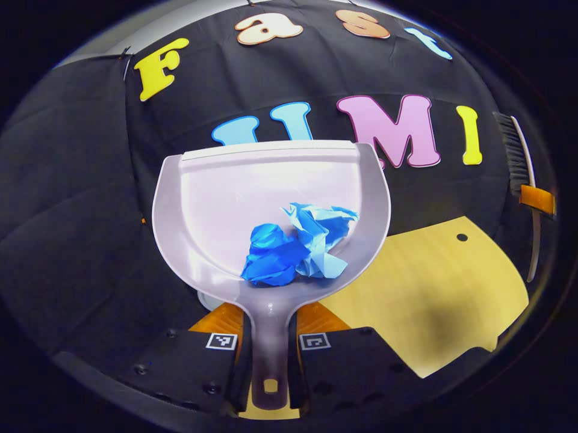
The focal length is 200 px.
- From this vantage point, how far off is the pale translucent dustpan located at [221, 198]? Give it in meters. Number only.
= 0.155
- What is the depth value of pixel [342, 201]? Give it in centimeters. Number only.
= 15.9
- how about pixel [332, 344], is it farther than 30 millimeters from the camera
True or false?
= true
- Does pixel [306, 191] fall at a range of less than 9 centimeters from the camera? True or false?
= false
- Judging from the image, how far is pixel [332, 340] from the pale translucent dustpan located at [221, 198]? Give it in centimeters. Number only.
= 14.2
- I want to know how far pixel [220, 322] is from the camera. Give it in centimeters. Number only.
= 8.7
